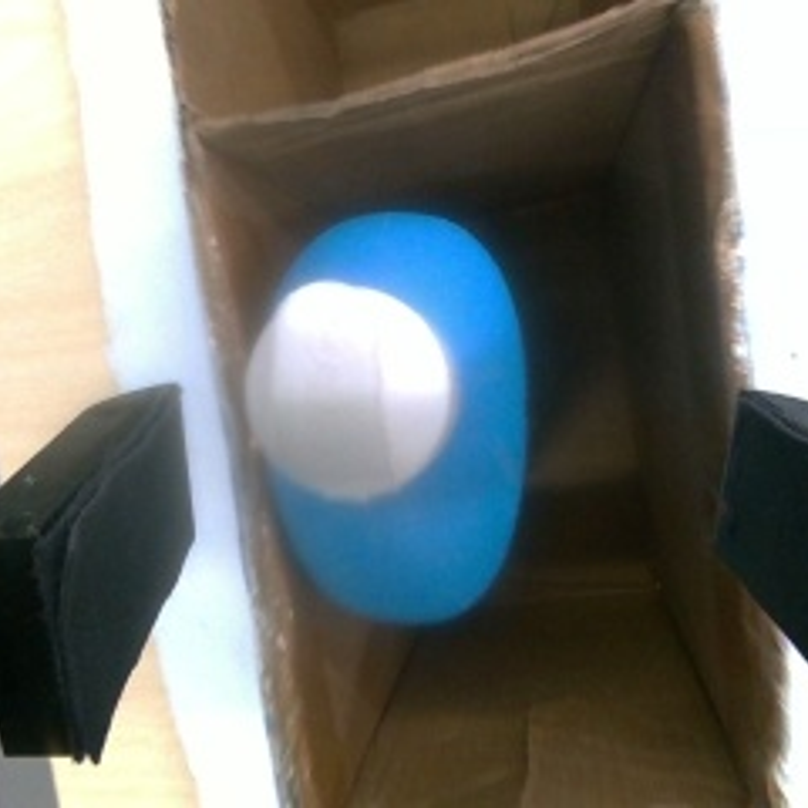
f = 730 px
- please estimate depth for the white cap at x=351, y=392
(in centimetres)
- about 10.5 cm
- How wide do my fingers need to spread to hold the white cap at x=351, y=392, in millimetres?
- about 31 mm
